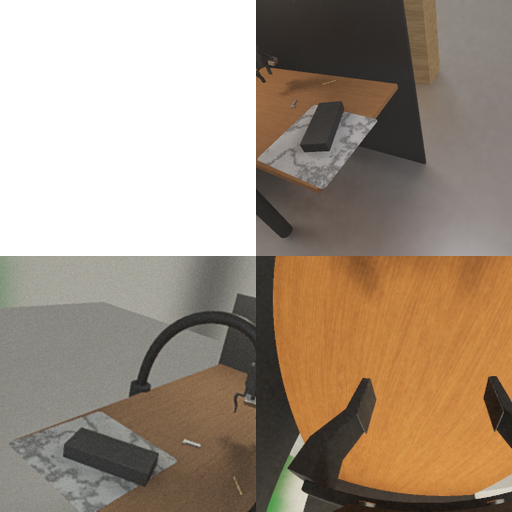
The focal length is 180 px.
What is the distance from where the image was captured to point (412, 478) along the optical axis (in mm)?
459

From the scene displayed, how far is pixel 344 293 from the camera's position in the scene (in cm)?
15.1

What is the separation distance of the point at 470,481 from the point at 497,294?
0.552m

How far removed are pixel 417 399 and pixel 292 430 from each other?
62.0cm

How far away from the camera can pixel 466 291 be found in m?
0.124

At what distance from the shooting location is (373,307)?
0.154 m

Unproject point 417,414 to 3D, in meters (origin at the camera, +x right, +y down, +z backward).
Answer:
(0.044, 0.043, -0.246)

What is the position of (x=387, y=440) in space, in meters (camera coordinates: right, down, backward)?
(0.003, 0.103, -0.312)

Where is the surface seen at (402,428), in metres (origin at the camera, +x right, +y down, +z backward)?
(0.025, 0.071, -0.276)

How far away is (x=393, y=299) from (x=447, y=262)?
0.194ft

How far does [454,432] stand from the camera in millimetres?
267

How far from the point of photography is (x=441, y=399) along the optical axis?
217 millimetres

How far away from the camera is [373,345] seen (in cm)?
18.3

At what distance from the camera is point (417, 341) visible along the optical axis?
16.8cm

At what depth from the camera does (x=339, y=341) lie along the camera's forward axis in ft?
0.620
